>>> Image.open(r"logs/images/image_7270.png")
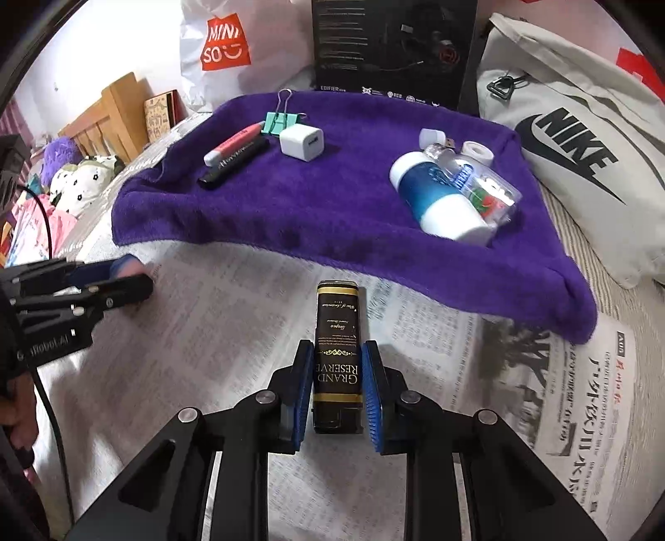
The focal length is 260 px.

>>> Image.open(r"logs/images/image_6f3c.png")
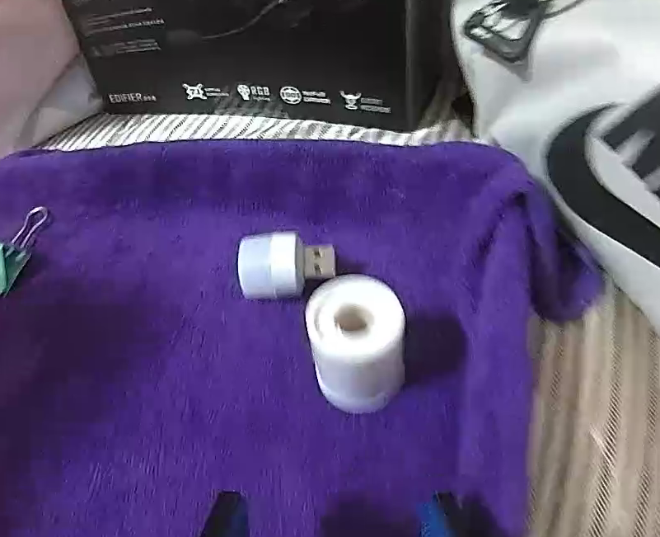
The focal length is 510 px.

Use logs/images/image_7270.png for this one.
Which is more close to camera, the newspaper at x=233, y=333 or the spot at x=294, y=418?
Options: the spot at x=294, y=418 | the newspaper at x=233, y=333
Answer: the spot at x=294, y=418
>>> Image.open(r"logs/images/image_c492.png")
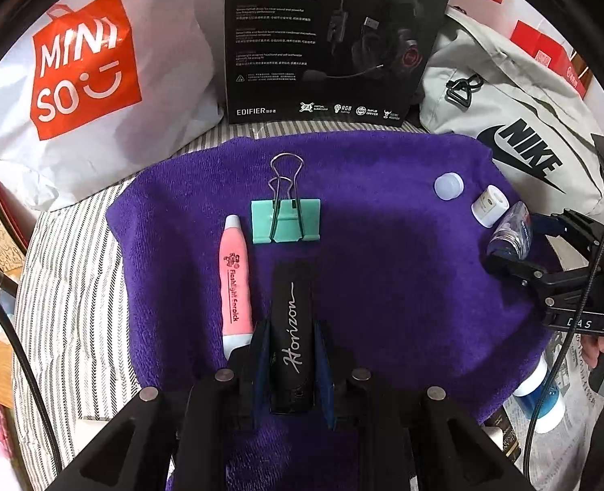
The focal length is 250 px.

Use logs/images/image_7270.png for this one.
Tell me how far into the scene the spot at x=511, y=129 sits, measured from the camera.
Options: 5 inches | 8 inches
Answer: 8 inches
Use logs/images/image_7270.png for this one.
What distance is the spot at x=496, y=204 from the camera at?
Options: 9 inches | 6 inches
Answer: 6 inches
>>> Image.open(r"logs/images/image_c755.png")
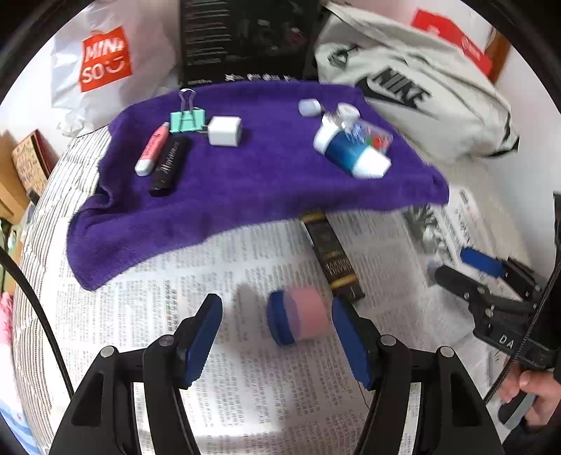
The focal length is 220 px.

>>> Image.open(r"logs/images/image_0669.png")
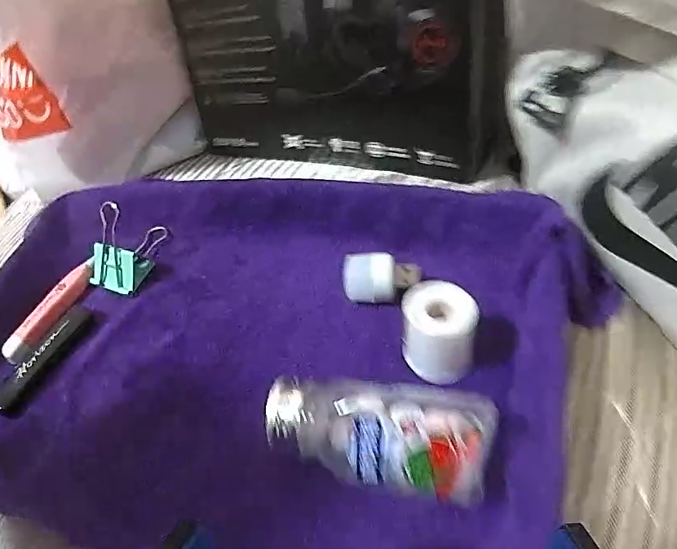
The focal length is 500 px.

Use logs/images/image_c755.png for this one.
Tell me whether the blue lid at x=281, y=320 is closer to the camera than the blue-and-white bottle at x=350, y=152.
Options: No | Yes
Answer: Yes
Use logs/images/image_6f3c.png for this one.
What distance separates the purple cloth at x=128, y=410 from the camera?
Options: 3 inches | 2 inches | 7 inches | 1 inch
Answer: 7 inches
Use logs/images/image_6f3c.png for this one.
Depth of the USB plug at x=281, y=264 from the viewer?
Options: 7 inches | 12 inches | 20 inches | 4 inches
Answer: 7 inches
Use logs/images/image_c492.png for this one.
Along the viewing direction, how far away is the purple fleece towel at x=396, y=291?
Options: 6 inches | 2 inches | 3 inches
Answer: 6 inches
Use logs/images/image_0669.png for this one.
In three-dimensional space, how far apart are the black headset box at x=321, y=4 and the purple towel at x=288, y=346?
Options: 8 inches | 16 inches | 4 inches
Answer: 8 inches
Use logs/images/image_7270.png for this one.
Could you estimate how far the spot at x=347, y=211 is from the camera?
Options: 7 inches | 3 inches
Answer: 7 inches
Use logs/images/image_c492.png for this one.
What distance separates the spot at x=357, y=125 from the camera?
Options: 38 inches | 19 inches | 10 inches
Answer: 10 inches
